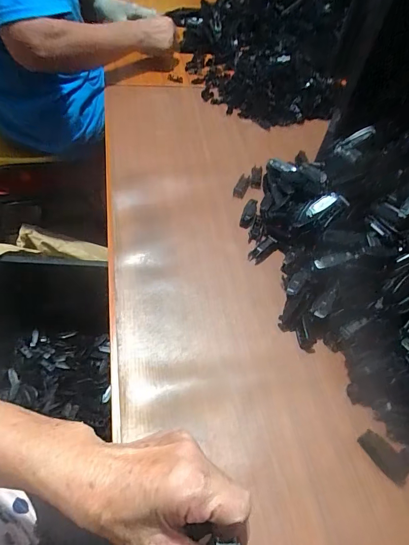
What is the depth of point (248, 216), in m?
0.556
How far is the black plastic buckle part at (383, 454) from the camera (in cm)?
36.6
